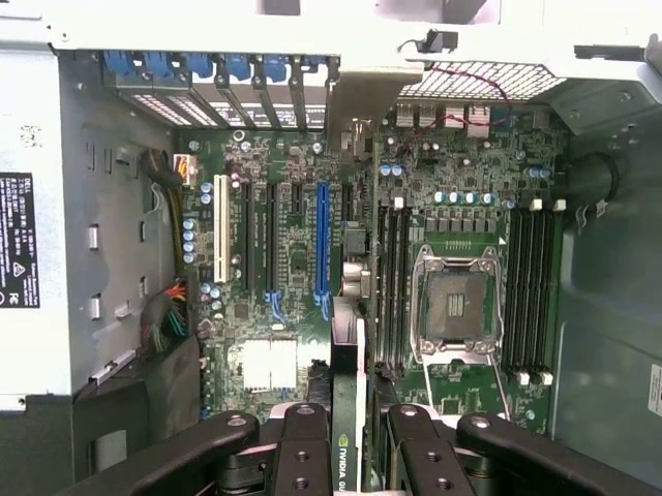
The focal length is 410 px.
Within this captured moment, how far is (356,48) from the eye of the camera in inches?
7.18

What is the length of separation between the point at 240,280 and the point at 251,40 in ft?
0.662

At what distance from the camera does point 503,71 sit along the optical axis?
0.758 ft

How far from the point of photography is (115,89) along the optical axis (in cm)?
22.6

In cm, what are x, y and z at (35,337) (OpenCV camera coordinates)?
(-14.2, 4.1, 19.5)

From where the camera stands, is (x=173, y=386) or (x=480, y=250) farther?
(x=480, y=250)

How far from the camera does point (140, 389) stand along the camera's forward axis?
22.8cm

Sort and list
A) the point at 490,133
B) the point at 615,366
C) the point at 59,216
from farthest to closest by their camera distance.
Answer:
1. the point at 490,133
2. the point at 615,366
3. the point at 59,216

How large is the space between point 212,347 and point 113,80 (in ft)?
0.709

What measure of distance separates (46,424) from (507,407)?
0.342m

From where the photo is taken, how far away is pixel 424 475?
0.075 metres

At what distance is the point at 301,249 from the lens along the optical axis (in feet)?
1.116

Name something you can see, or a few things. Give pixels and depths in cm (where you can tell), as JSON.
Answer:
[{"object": "CPU socket", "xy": [456, 305], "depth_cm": 34.7}, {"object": "gpu", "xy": [344, 434]}]

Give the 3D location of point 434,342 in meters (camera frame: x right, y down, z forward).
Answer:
(0.090, 0.077, 0.348)

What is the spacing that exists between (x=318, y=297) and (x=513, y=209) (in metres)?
0.180

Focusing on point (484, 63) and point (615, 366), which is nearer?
point (484, 63)

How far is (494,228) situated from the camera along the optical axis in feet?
1.125

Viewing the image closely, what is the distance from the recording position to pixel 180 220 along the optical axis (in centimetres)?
32.9
